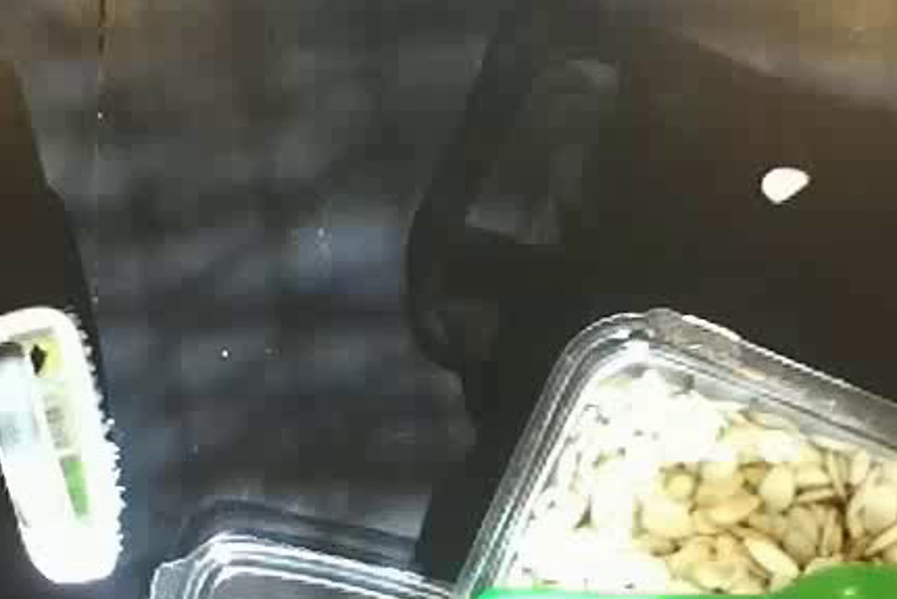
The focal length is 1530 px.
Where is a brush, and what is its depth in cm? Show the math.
Pixel: (51, 447)
Edge pixels: (21, 309), (89, 582)
Span in pixels = √((89 − 21)² + (582 − 309)²) = 281 px
Actual span ≈ 10.3 cm
Distance from the camera = focal length × actual span ÷ span in pixels = 1530 × 10.3 ÷ 281 = 56.1 cm
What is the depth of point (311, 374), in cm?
60.0
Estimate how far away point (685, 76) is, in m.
0.567
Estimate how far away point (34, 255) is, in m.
0.614
